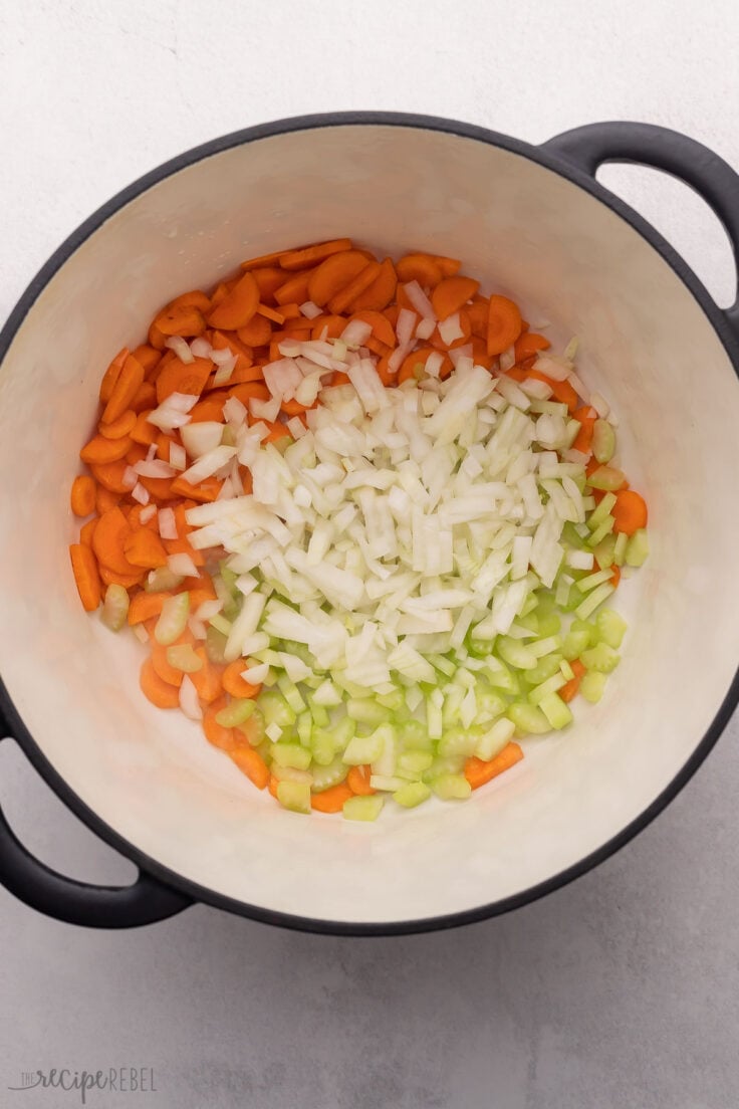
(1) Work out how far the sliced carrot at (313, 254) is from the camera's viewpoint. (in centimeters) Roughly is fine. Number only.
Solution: 51
